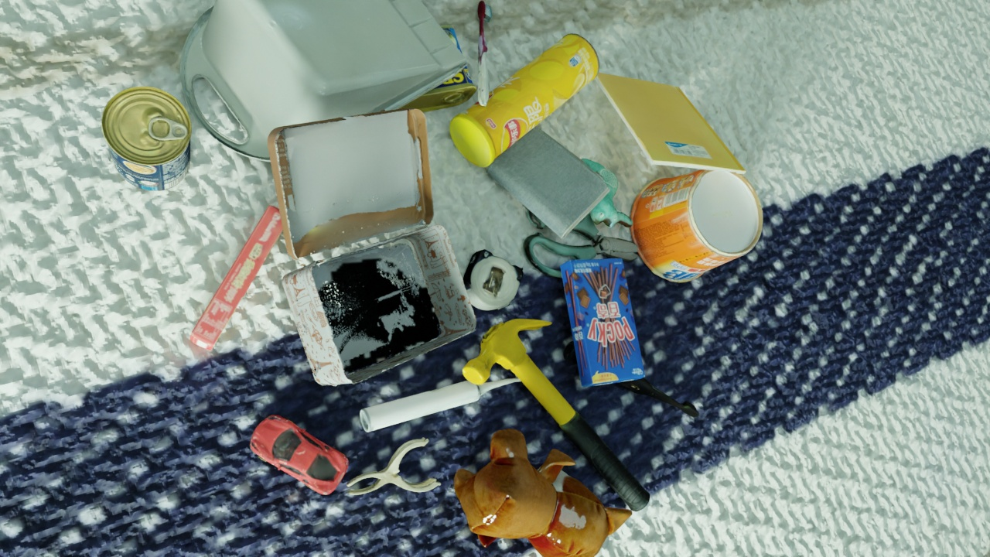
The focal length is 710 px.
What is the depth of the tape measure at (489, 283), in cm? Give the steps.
Edges: (485, 249), (485, 310)
Actual size across the view ≈ 7.4 cm
Size in the image = 310 - 249 = 61 px
Depth = focal length · actual size / size in the image = 710 · 7.4 / 61 = 86.1 cm
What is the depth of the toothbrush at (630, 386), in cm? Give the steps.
Edges: (563, 348), (698, 416)
Actual size across the view ≈ 19.6 cm
Size in the image = √((698 - 563)² + (416 - 348)²) = 151 px
Depth = focal length · actual size / size in the image = 710 · 19.6 / 151 = 92.2 cm
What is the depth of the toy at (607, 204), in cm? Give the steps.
Edges: (588, 159), (612, 226)
Actual size across the view ≈ 9.5 cm
Size in the image = √((612 - 588)² + (226 - 159)²) = 71 px
Depth = focal length · actual size / size in the image = 710 · 9.5 / 71 = 95.0 cm
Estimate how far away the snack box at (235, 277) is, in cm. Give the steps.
Edges: (279, 211), (198, 346)
Actual size across the view ≈ 16.3 cm
Size in the image = √((279 - 198)² + (346 - 211)²) = 157 px
Depth = focal length · actual size / size in the image = 710 · 16.3 / 157 = 73.7 cm
